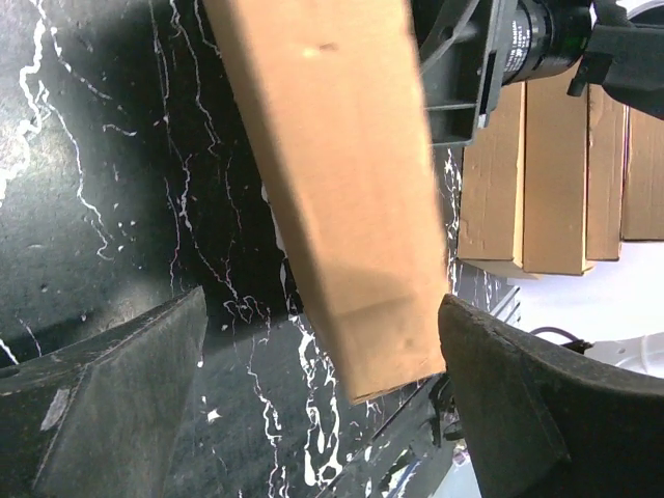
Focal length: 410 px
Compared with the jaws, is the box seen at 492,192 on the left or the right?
Right, that's it.
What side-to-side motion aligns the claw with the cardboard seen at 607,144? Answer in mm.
Something like 302 millimeters to the right.
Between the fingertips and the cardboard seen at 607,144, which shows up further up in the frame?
In the frame, the cardboard seen at 607,144 appears further up.
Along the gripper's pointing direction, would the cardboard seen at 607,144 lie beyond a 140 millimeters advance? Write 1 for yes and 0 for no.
1
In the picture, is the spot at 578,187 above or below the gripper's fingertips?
In the picture, the spot at 578,187 is above the gripper's fingertips.
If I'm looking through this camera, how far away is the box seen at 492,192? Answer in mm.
I'd estimate 464 millimeters.
